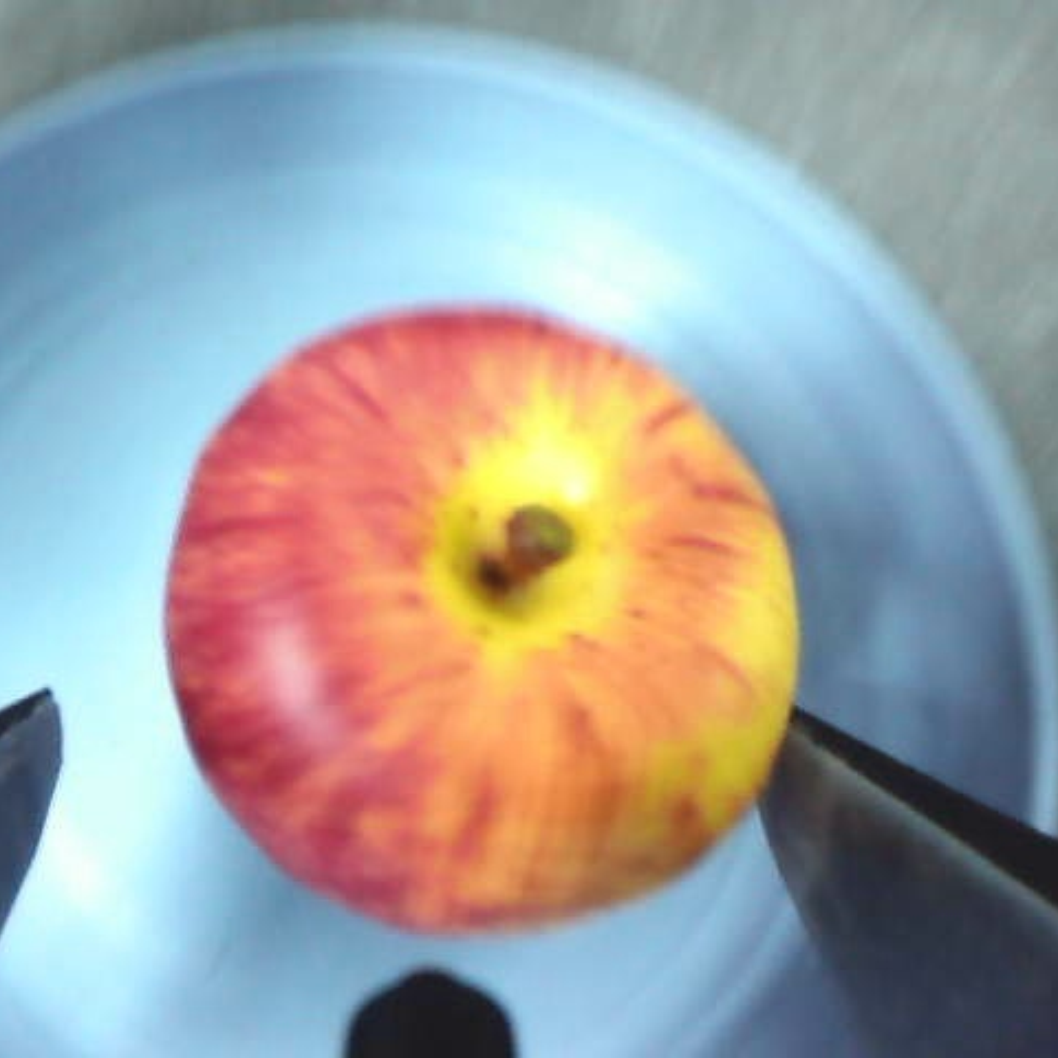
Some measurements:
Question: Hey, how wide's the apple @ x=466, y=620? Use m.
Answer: 0.064 m

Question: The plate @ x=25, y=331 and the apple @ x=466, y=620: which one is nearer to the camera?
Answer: the apple

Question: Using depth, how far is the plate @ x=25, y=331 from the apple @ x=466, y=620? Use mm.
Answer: 123 mm

